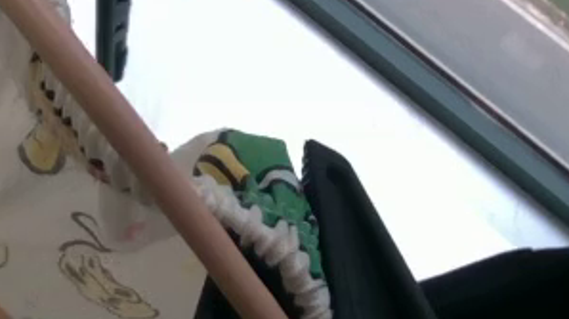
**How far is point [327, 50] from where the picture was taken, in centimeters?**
~124.2 centimeters

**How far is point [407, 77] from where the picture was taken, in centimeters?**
~121.2 centimeters

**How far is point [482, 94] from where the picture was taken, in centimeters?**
~123.1 centimeters

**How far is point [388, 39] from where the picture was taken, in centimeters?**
~124.7 centimeters

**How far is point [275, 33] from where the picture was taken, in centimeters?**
~123.4 centimeters

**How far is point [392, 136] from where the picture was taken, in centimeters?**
~118.2 centimeters

